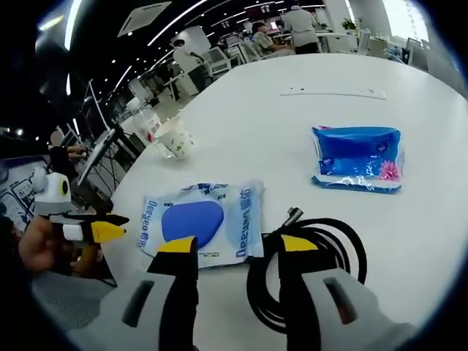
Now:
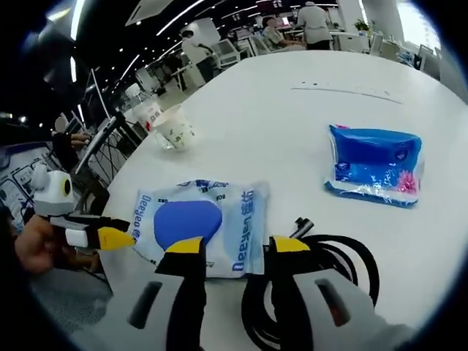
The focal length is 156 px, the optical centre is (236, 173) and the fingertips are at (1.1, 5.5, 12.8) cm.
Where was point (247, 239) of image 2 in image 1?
[247, 229]
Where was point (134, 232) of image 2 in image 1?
[143, 236]
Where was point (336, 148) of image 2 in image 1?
[320, 146]
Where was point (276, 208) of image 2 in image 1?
[270, 202]
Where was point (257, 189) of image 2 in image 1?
[253, 187]
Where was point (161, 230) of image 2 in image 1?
[169, 231]
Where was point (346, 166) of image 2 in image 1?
[331, 161]
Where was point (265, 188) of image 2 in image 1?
[260, 186]
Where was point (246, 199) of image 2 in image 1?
[243, 197]
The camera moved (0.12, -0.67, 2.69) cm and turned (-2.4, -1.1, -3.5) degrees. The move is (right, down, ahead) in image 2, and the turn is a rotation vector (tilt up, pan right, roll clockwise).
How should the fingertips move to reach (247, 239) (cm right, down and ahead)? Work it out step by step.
Match in image 1: (247, 229)
Lens distortion: small
Corrected for the turn = (247, 229) rotated by (2.4, 1.1, 3.5) degrees = (247, 222)
Disparity in y = 222 - 239 = -17 px
Pixels from centre = 222 - 173 = 49 px
Depth = (focal length × move down - pixels from centre × move ahead) / disparity = (156 × (-0.67) - 49 × 2.69) / (-17) = (-104.52 - 131.81) / (-17) = -236.33 / (-17) = 13.9 cm
Right of the camera ≈ 1.1 cm
Down from the camera ≈ 6.4 cm
Offset = (right, down, depth) - fingertips = (1.1, 6.4, 13.9) - (1.1, 5.5, 12.8) = (0.0, 0.9, 1.1) cm
If I closed now, would that point be between the fingertips? maybe
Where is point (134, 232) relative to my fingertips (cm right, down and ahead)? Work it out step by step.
Match in image 1: (143, 236)
Lens distortion: too large to triangulate
Depth by eye ≈ 19.1 cm
Right of the camera ≈ -15.8 cm
Down from the camera ≈ 9.3 cm
Offset = (right, down, depth) - fingertips = (-15.8, 9.3, 19.1) - (1.1, 5.5, 12.8) = (-16.9, 3.8, 6.3) cm
If I closed now, would that point be between the fingertips? no
